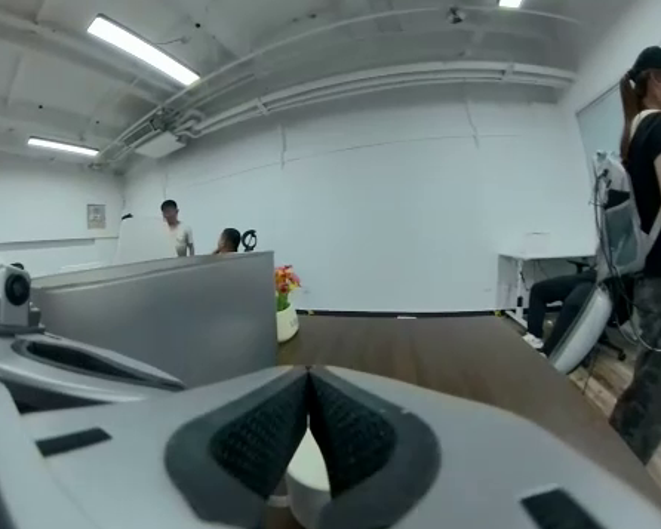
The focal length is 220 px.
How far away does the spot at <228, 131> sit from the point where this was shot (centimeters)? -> Roughly 302.6 cm.
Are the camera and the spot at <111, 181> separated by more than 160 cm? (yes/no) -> Yes.
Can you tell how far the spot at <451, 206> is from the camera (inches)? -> Roughly 94.8 in.
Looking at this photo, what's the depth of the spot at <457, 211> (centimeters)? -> Roughly 239.6 cm.
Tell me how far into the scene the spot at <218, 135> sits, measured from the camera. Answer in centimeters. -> Roughly 308.2 cm.
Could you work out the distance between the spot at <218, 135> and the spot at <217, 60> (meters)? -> Roughly 1.203 m.
